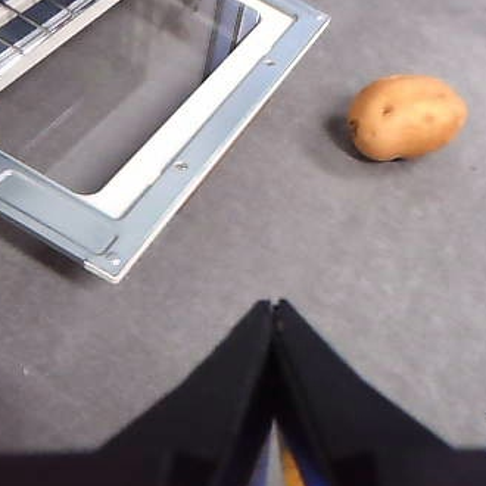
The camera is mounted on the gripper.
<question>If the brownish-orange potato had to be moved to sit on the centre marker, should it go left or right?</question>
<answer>left</answer>
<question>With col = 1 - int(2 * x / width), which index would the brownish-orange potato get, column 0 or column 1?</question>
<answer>column 0</answer>
